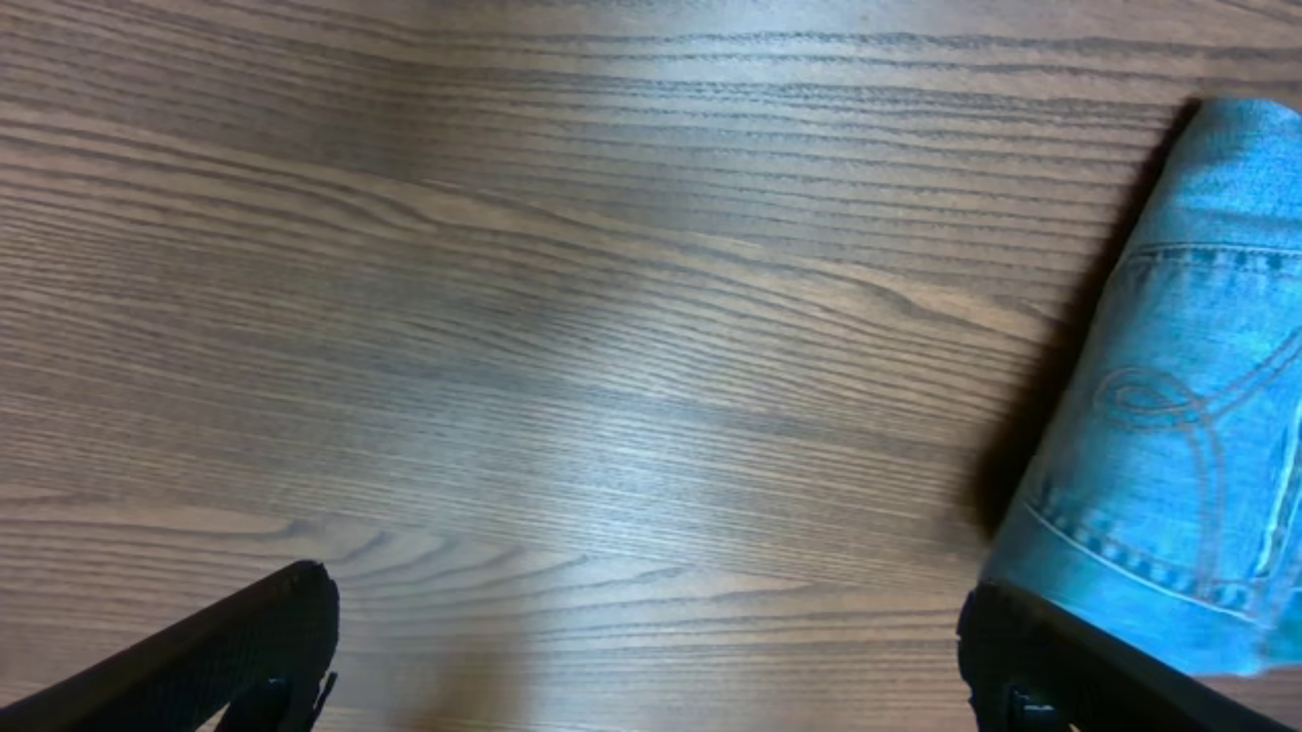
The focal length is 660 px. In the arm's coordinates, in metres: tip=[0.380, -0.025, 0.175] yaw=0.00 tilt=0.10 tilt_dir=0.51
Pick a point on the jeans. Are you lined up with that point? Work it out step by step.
Jeans: at (1150, 535)
Going straight down, the gripper lands at: (611, 270)
Offset right in the picture ≈ 0.211 m
Offset up in the picture ≈ -0.095 m
Picture right, in the arm's axes = (cos(yaw), sin(yaw)) = (cos(0.00), sin(0.00)) = (1.000, 0.000)
Picture up, in the arm's axes = (-sin(yaw), cos(yaw)) = (0.000, 1.000)
Move = offset right × picture right + offset up × picture up = 0.211 × (1.000, 0.000) + (-0.095) × (0.000, 1.000) = (0.211, -0.095) m
New position = tip + move = (0.380, -0.025) + (0.211, -0.095) = (0.591, -0.120) m
Length of the move = √(0.211² + (-0.095)²) = 0.231 m
Lined up (within 0.02 m)? 0.231 ≥ 0.02, so no
